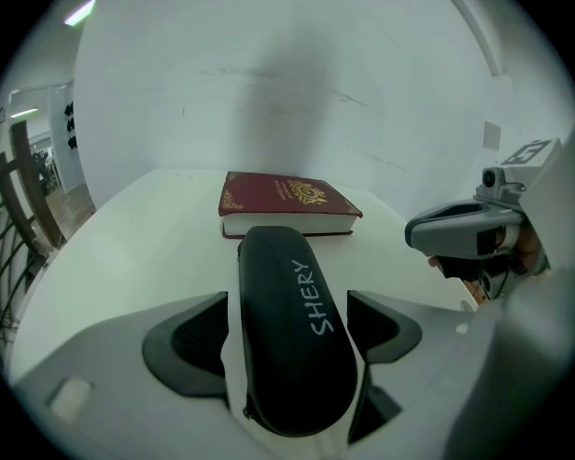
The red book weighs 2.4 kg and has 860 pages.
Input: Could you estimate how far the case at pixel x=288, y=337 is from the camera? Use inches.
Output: In camera coordinates, the case at pixel x=288, y=337 has a depth of 3.1 inches.
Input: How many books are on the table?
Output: One
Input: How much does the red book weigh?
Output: The red book weighs 2.4 kg.
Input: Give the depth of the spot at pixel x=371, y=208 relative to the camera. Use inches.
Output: The depth of the spot at pixel x=371, y=208 is 15.0 inches.
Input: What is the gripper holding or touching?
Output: The gripper is holding a black case with writing on it between its jaws.
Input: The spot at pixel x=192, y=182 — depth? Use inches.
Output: Looking through the camera, the spot at pixel x=192, y=182 is about 11.2 inches away.
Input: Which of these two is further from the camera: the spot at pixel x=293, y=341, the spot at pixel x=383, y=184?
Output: Out of the spot at pixel x=293, y=341 and the spot at pixel x=383, y=184, the one further from the camera is the spot at pixel x=383, y=184.
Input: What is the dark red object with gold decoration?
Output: A hardcover book
